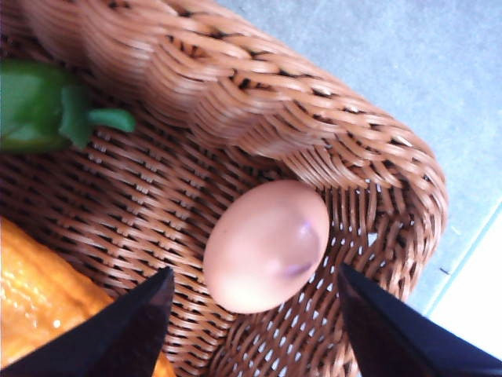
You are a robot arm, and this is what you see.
Input: Could you tell me how far apart the egg near x=267, y=245 and the orange vegetable near x=47, y=306 really are?
Output: About 7.9 cm, straight-line.
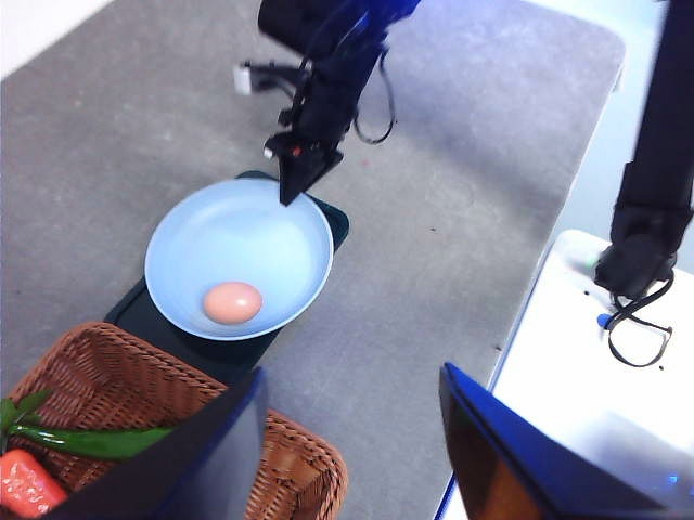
Input: Could you tell me how far apart the black tray near x=339, y=223 and the pinkish-brown egg near x=232, y=301 really are?
Output: About 17.1 cm, straight-line.
